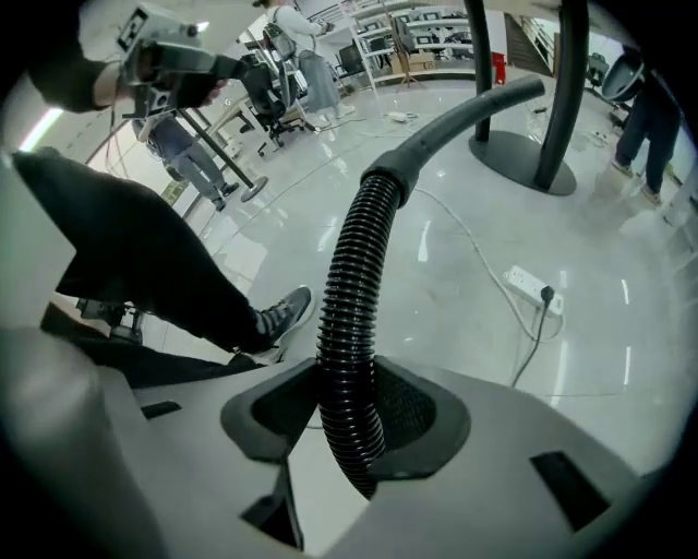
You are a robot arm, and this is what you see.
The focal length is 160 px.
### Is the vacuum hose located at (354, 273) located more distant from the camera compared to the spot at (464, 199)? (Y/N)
N

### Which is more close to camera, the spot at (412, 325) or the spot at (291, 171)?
The spot at (412, 325), it seems.

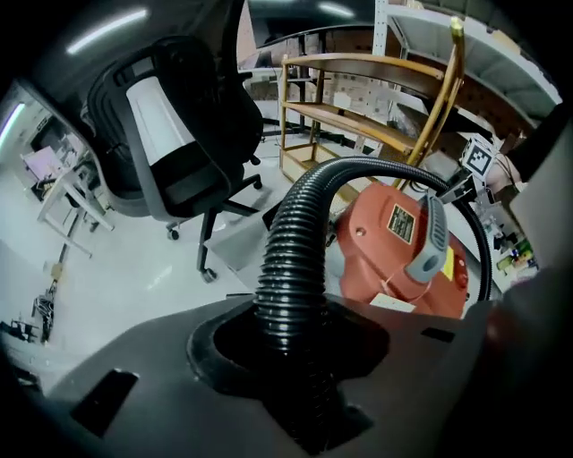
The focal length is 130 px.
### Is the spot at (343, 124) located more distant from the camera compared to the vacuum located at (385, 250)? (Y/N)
Y

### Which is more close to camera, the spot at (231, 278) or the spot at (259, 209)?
The spot at (231, 278), it seems.

